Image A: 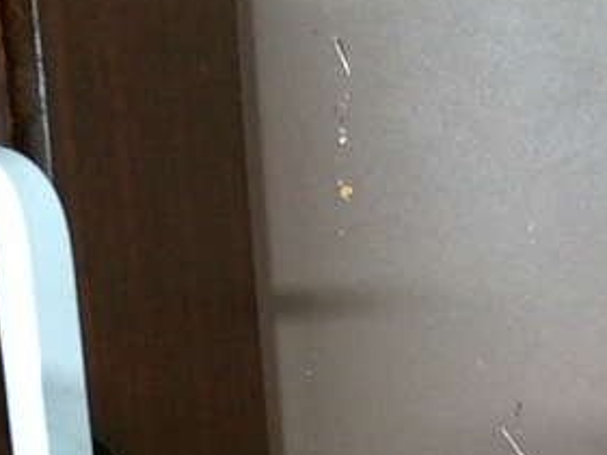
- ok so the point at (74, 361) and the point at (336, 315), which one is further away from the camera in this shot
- The point at (336, 315).
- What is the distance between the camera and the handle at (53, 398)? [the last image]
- About 142 mm.
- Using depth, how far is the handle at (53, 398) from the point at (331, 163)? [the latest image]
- About 161 mm.
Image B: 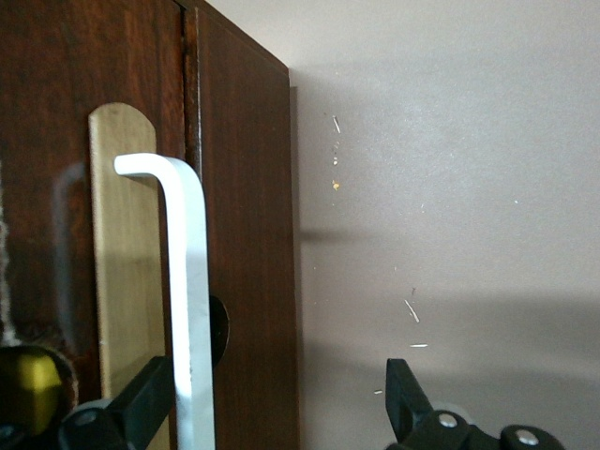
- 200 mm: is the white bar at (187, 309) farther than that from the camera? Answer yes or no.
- No.
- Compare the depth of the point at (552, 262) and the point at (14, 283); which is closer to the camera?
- The point at (14, 283).
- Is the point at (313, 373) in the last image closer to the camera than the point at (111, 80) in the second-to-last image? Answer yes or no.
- No.
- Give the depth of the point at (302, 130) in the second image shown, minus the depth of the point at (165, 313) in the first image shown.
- 43 mm.
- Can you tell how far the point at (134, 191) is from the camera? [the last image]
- About 142 mm.
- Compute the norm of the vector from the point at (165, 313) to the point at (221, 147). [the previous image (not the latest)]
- About 65 mm.
